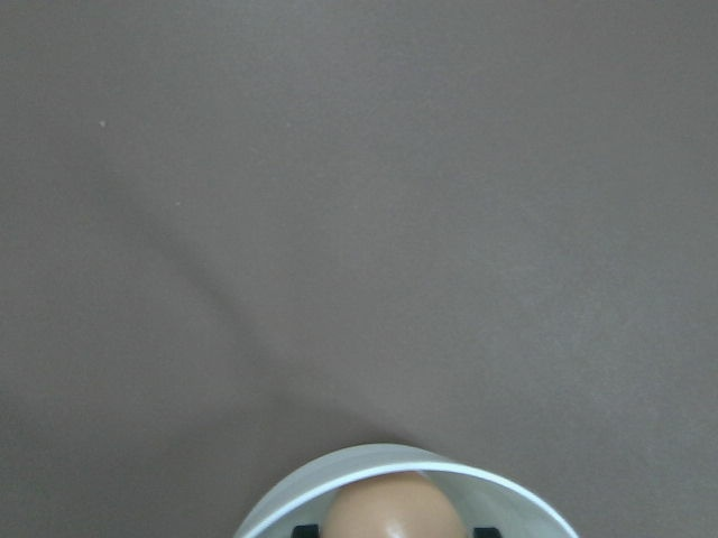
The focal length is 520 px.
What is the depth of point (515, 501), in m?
0.174
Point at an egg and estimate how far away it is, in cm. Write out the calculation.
Position in the image: (397, 504)
Opposite edges: (331, 504), (451, 504)
Span in pixels = 451 - 331 = 120 px
Actual span: about 3.4 cm
Distance from the camera = focal length * actual span / span in pixels = 520 * 3.4 / 120 = 14.7 cm
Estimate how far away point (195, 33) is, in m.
0.162
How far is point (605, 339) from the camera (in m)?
0.192
